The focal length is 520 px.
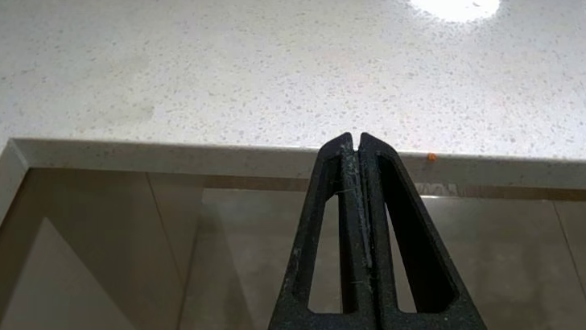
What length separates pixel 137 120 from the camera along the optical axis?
44.2cm

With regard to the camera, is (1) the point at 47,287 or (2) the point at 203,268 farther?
(2) the point at 203,268

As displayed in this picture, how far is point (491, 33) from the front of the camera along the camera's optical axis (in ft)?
1.765

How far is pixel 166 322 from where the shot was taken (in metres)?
1.019

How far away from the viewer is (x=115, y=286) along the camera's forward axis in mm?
724

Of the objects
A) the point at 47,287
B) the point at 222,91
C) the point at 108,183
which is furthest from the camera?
the point at 108,183

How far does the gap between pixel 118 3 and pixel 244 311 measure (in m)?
0.859

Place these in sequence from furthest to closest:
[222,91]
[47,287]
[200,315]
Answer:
[200,315], [47,287], [222,91]

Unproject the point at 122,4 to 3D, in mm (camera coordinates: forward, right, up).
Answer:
(557, -177, 167)

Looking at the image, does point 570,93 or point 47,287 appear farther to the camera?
point 47,287

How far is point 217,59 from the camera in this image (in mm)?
499

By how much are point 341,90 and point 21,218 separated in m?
0.306

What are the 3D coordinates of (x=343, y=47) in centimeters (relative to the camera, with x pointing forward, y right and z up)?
(51.6, 4.9, 11.4)

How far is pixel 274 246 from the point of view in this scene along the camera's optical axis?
4.463ft

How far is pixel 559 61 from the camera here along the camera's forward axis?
509 millimetres

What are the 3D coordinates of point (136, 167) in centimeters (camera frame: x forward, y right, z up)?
(44.1, -12.9, -0.2)

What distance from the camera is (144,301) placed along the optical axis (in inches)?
34.36

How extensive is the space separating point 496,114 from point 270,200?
1043 millimetres

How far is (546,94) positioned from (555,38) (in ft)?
0.313

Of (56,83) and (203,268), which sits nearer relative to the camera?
(56,83)

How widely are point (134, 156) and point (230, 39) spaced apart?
6.34 inches

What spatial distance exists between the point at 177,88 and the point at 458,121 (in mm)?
247

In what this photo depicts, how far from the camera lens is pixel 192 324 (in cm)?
122.2
